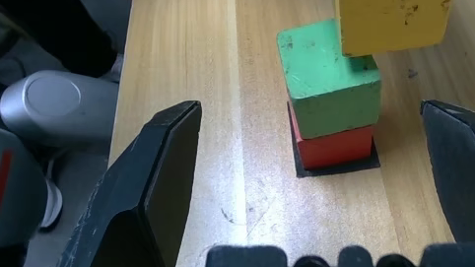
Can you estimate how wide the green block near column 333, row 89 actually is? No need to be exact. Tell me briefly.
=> I'd say 4 centimetres.
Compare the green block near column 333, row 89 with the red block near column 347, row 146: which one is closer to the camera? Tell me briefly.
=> The green block is nearer the lens.
